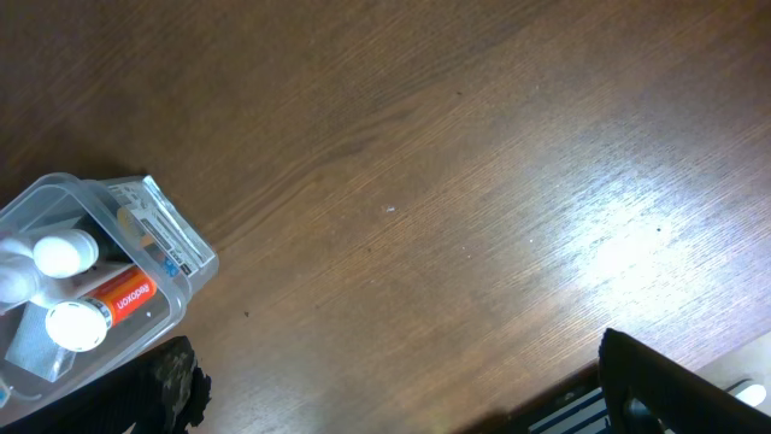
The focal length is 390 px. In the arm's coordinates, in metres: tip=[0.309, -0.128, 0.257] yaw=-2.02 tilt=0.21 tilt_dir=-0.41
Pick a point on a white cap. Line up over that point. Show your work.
White cap: at (65, 252)
Where the gripper would land: (386, 190)
Offset right in the picture ≈ -0.208 m
Offset up in the picture ≈ -0.024 m
Picture right, in the arm's axes = (cos(yaw), sin(yaw)) = (cos(-2.02), sin(-2.02)) = (-0.434, -0.901)
Picture up, in the arm's axes = (-sin(yaw), cos(yaw)) = (0.901, -0.434)
Move = offset right · picture right + offset up · picture up = -0.208 · (-0.434, -0.901) + (-0.024) · (0.901, -0.434) = (0.069, 0.198) m
Goal = tip + move = (0.309, -0.128) + (0.069, 0.198) = (0.378, 0.070) m
Length of the move = √(0.069² + 0.198²) = 0.210 m
Lined up before the move (within 0.02 m)? 0.210 ≥ 0.02, so no
